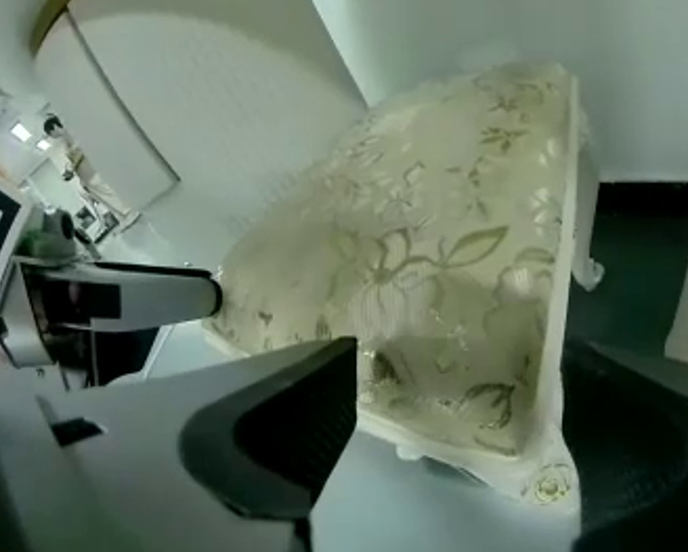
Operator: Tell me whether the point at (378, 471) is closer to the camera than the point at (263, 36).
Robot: No.
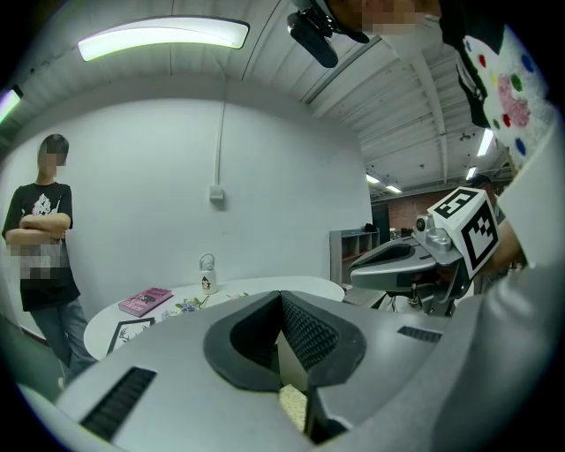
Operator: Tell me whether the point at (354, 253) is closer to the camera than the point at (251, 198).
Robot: No.
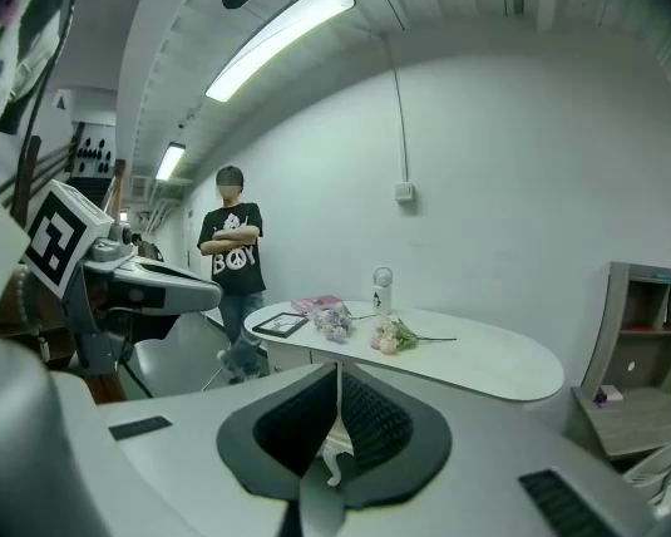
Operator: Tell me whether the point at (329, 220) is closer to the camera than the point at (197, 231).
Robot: Yes.
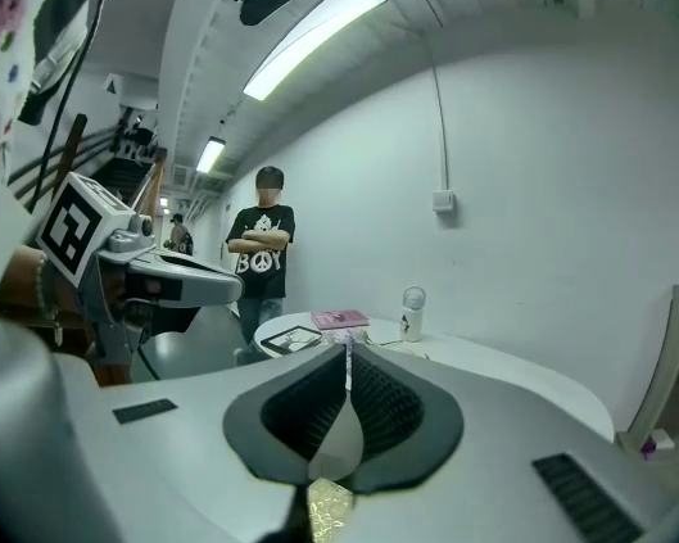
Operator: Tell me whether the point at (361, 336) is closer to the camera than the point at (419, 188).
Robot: Yes.
